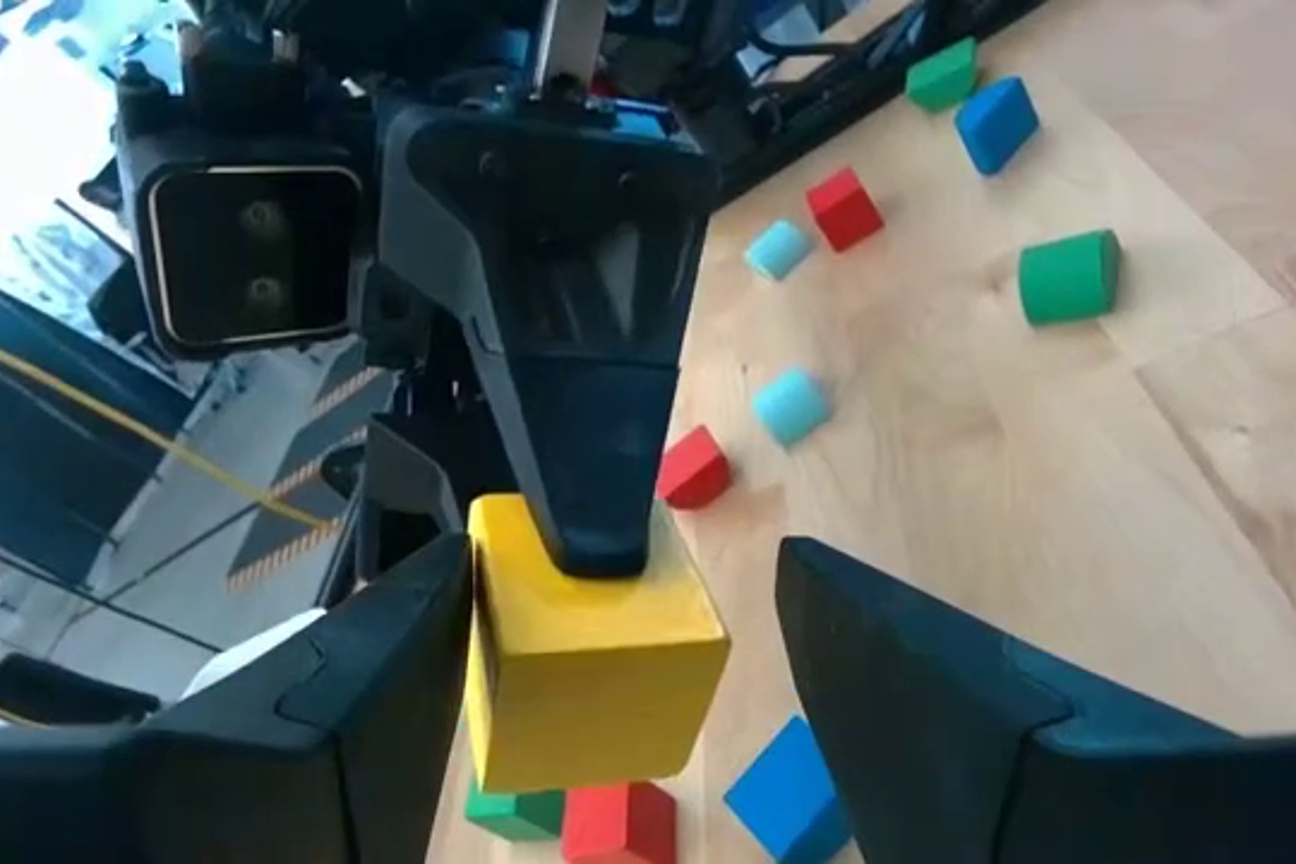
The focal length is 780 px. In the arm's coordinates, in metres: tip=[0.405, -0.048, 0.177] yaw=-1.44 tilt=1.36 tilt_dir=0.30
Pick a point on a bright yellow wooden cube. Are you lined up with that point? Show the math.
Bright yellow wooden cube: at (596, 661)
Where the gripper would land, going straight down: (636, 575)
Gap right in the image: about -0.004 m
Gap up in the image: about -0.016 m
Image right, in the arm's axes = (cos(yaw), sin(yaw)) = (cos(-1.44), sin(-1.44)) = (0.130, -0.991)
Image up, in the arm's axes = (-sin(yaw), cos(yaw)) = (0.991, 0.130)
Move = gap right * image right + gap up * image up = -0.004 * (0.130, -0.991) + (-0.016) * (0.991, 0.130) = (-0.016, 0.002) m
Goal = tip + move = (0.405, -0.048) + (-0.016, 0.002) = (0.389, -0.046) m
Length of the move = sqrt((-0.016)^2 + 0.002^2) = 0.016 m
Lined up (within 0.02 m)? 0.016 < 0.02, so yes
